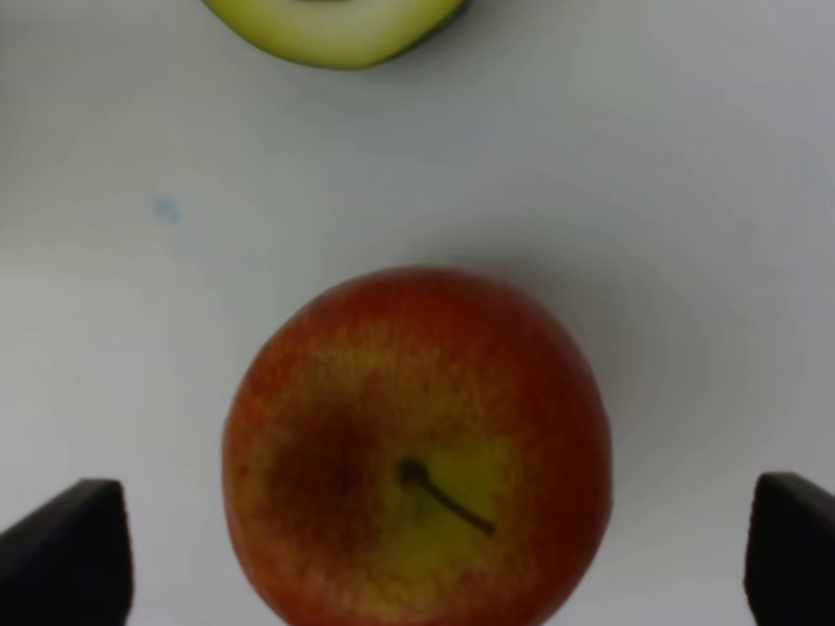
How far is the red apple beyond where the jaws currently end, along the gripper axis? Reply in plain English. Answer: Ignoring sideways offset, the red apple is ahead of the fingertips along the gripper's axis by 0.023m.
The red apple, left or right of the fingertips, and how much? Reply in plain English. Answer: Seen from the wrist camera, the red apple is offset from the fingertips by 0.005m to the left.
